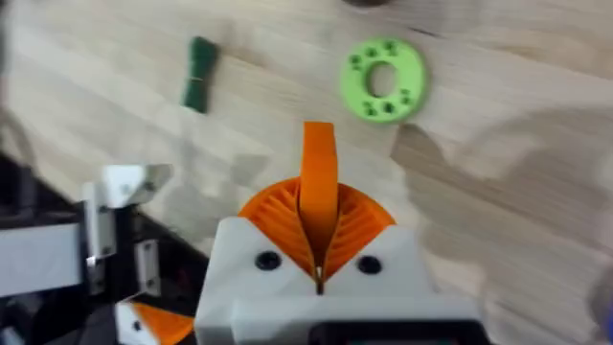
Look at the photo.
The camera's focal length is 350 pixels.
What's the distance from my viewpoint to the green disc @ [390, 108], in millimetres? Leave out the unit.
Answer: 366
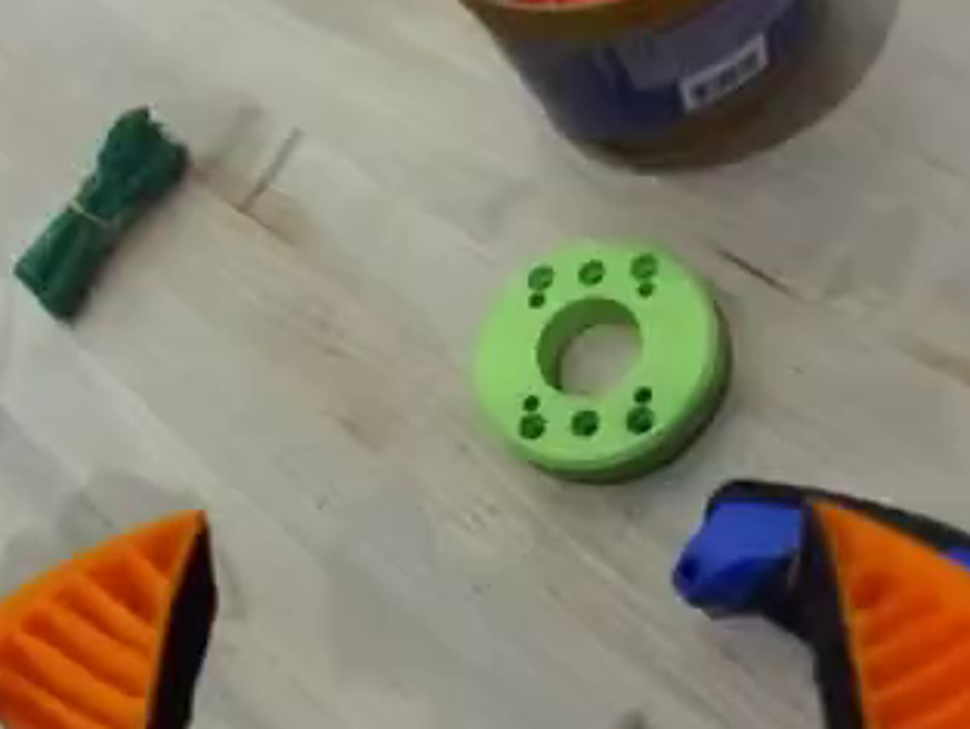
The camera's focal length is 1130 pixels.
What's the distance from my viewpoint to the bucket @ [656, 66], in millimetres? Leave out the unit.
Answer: 368
